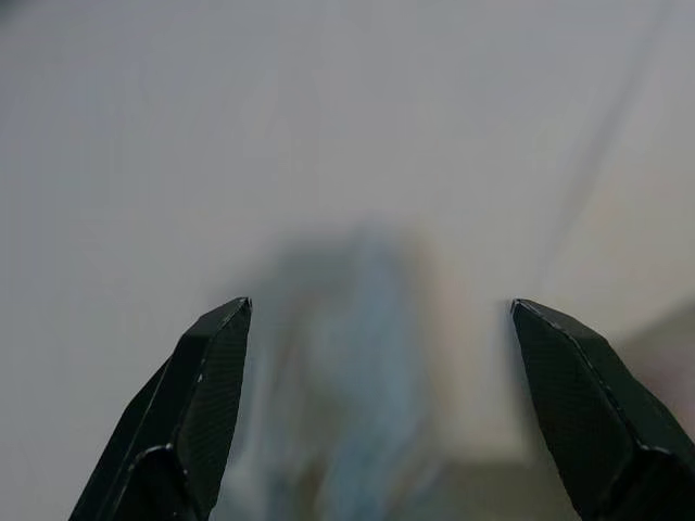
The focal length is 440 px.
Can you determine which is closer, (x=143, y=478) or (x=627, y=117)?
(x=143, y=478)

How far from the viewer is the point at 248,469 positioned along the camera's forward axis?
106 mm

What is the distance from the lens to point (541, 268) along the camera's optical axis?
0.385 feet

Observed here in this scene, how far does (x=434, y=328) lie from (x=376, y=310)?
1.6 cm

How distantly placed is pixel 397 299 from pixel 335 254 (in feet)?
0.08

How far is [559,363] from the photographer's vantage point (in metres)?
0.08

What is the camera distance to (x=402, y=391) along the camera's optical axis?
10.6 cm

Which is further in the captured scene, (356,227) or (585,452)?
(356,227)

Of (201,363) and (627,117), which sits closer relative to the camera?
(201,363)

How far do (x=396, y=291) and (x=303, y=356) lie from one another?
0.099ft

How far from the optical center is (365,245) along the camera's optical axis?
0.423 feet

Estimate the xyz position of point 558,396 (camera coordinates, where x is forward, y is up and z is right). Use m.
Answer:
(0.084, -0.028, 0.041)

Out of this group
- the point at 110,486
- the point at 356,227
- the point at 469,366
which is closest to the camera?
the point at 110,486

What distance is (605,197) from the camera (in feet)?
0.41

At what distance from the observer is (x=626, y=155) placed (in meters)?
0.13

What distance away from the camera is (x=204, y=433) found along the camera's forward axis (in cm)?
7.5

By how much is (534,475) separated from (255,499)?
0.06 metres

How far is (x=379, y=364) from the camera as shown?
0.11m

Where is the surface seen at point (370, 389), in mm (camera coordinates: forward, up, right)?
(107, -34, 6)

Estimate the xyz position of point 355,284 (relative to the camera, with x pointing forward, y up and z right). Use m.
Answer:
(0.122, -0.009, 0.002)

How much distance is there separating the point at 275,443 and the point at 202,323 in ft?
0.13

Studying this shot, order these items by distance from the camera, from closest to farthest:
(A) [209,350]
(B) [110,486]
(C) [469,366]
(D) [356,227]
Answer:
(B) [110,486], (A) [209,350], (C) [469,366], (D) [356,227]
